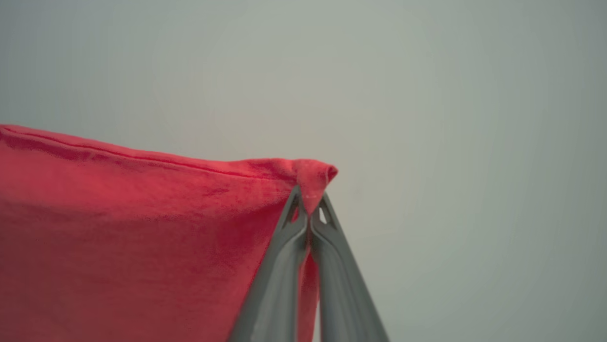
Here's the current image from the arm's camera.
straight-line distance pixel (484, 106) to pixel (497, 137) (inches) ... 2
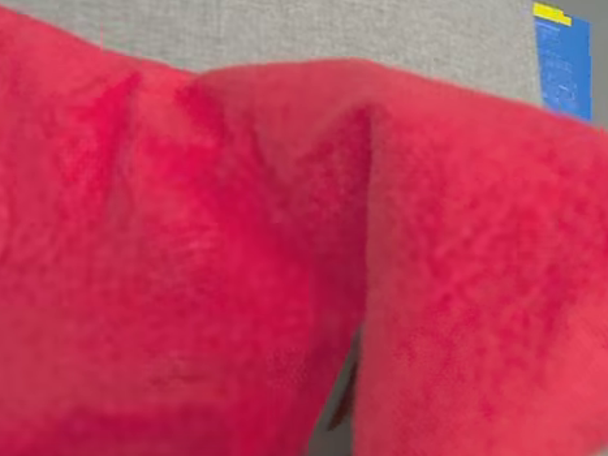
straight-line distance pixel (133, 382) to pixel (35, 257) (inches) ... 2
